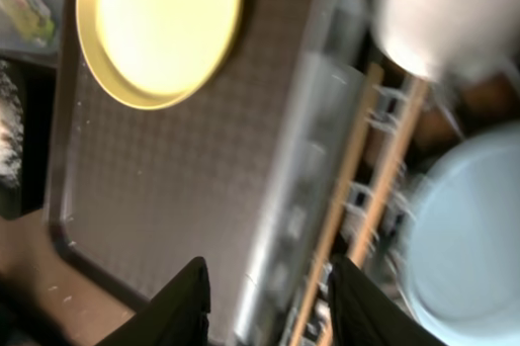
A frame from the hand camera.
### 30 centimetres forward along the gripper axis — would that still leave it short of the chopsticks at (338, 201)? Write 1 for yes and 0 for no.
0

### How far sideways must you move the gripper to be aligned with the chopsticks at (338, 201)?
5.2 centimetres right

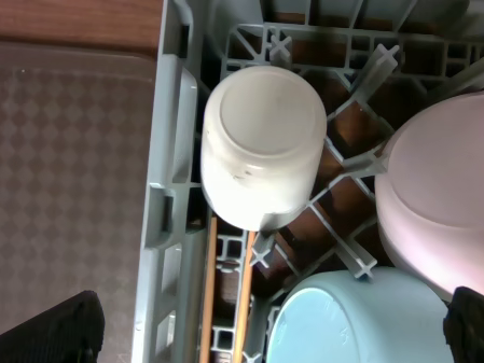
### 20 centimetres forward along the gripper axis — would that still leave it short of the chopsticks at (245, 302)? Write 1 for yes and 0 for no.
0

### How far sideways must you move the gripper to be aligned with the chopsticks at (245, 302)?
1.7 centimetres left

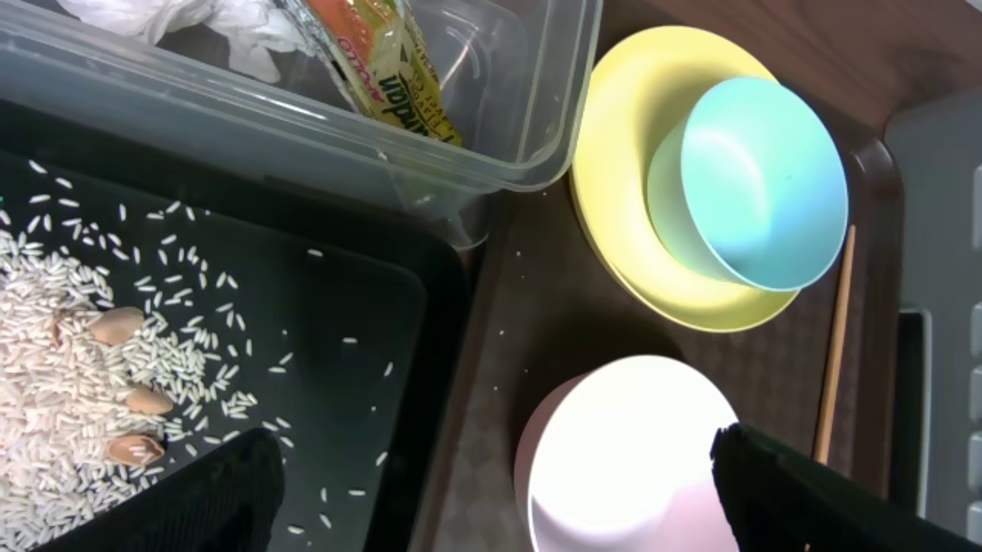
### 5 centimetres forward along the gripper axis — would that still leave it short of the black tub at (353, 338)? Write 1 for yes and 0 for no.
1

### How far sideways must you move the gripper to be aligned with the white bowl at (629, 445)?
7.3 centimetres right

